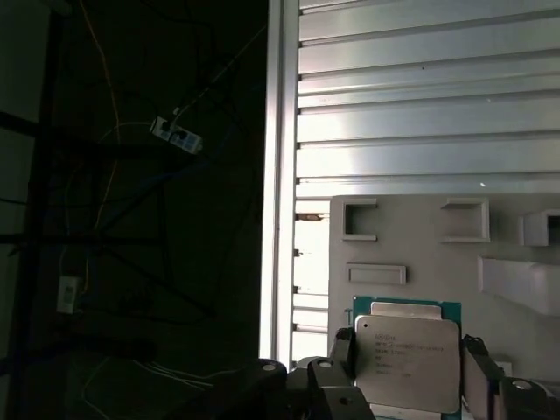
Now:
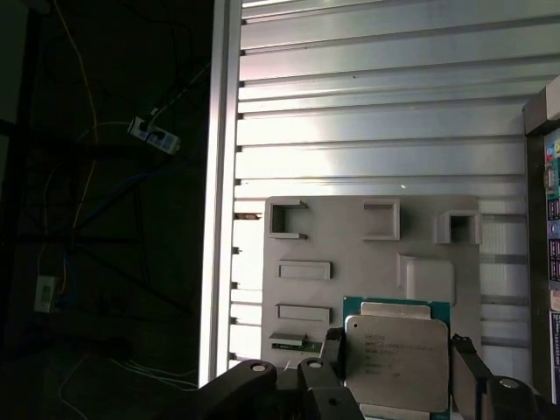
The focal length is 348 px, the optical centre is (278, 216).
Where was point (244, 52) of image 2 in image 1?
[302, 44]
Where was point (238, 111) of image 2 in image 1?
[297, 106]
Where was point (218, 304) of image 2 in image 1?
[278, 309]
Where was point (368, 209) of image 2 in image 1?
[445, 209]
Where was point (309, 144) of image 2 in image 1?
[374, 140]
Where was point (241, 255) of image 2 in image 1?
[302, 257]
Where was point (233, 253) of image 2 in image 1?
[294, 255]
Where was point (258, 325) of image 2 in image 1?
[324, 332]
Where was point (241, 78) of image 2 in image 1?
[299, 71]
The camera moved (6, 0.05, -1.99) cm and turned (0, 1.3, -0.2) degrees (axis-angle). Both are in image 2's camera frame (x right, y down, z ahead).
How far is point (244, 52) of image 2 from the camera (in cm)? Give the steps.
Same point in image 1: (302, 44)
Lens distortion: small
With the camera's turn undone = (302, 44) rotated by (0, -1.3, 0.2) degrees = (295, 44)
Disparity in x = 295 − 244 = 51 px
Pixels from centre = 295 − 278 = 17 px
Depth = (focal length × move right − pixels from centre × move ahead) ÷ disparity = (348 × 6 − 17 × (-1.99)) ÷ 51 = (2088 − (-33.83)) ÷ 51 = 2121.83 ÷ 51 = 41.6 cm
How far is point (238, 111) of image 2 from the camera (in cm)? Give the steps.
Same point in image 1: (297, 106)
Lens distortion: small
With the camera's turn undone = (297, 106) rotated by (0, -1.3, 0.2) degrees = (289, 106)
Disparity in x = 289 − 238 = 51 px
Pixels from centre = 289 − 278 = 11 px
Depth = (focal length × move right − pixels from centre × move ahead) ÷ disparity = (348 × 6 − 11 × (-1.99)) ÷ 51 = (2088 − (-21.89)) ÷ 51 = 2109.89 ÷ 51 = 41.4 cm
